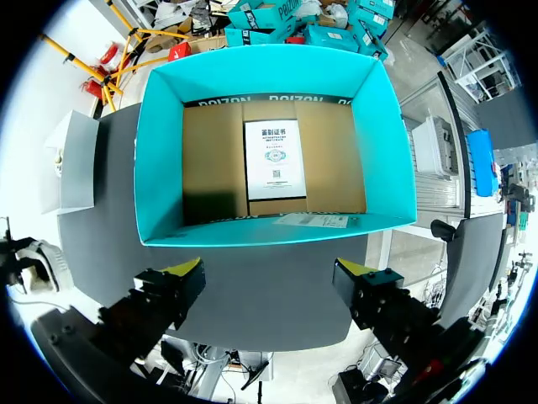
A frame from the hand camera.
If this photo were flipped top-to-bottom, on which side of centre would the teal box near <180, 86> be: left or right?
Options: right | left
left
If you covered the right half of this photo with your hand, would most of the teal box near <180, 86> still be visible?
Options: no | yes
yes
